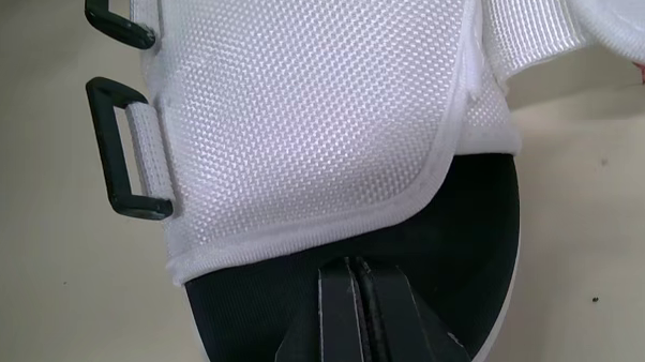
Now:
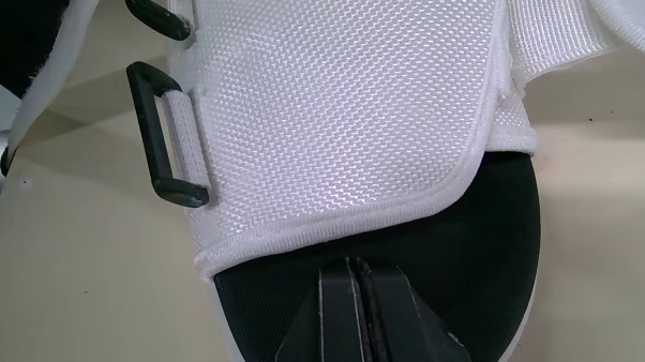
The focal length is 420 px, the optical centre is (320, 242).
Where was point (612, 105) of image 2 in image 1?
hidden
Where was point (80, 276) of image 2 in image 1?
[60, 280]
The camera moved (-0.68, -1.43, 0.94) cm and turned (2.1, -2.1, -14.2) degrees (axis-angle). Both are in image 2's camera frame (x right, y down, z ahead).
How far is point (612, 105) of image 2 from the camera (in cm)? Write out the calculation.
Match in image 1: hidden, so can't triangulate
Depth ≈ 15.3 cm
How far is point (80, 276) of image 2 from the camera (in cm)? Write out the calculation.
Match in image 1: (60, 280)
Lens distortion: small
Corrected for the turn = (60, 280) rotated by (-2.1, 2.1, 14.2) degrees = (77, 233)
Shift in y = 233 - 276 = -43 px
Pixels from centre = 233 - 242 = -9 px
Depth = (focal length · move down - pixels from centre · move ahead) / shift = (420 · (-1.43) - (-9) · 0.94) / (-43) = (-600.6 - (-8.46)) / (-43) = -592.14 / (-43) = 13.8 cm
